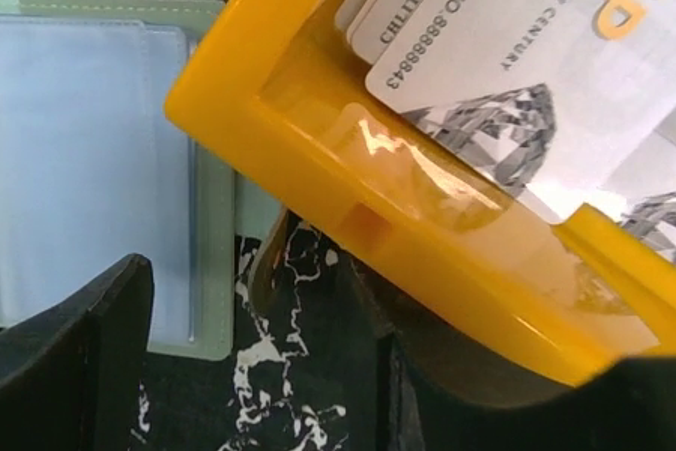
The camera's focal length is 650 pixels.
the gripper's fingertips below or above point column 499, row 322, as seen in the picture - Above.
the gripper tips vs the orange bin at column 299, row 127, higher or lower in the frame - Lower.
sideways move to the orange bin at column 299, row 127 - Right by 11 mm.
